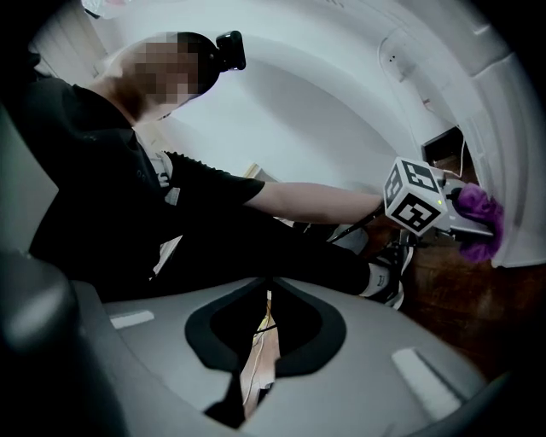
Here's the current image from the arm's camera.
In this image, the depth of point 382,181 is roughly 33.5 cm.
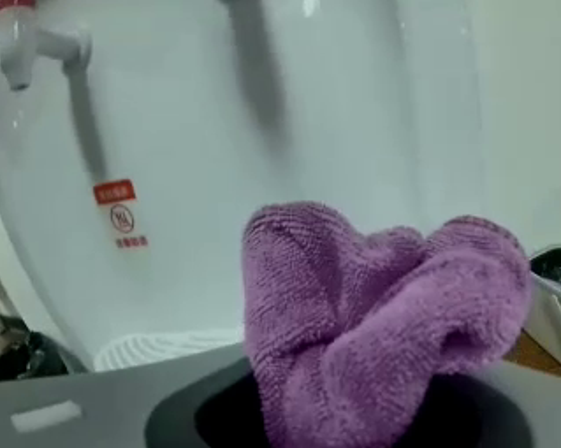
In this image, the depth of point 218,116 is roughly 12.1 cm.
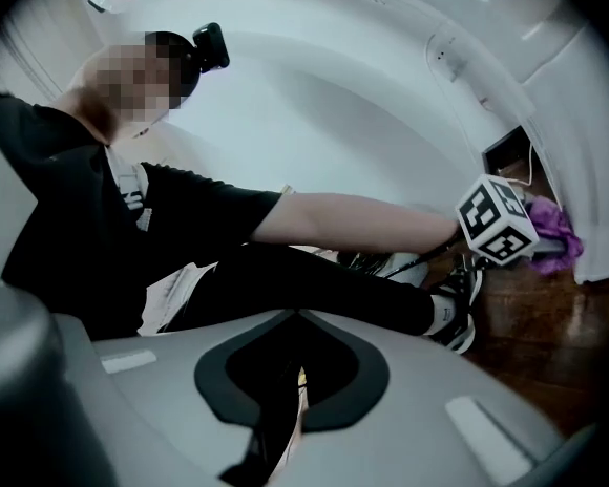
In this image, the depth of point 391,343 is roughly 6.3 cm.
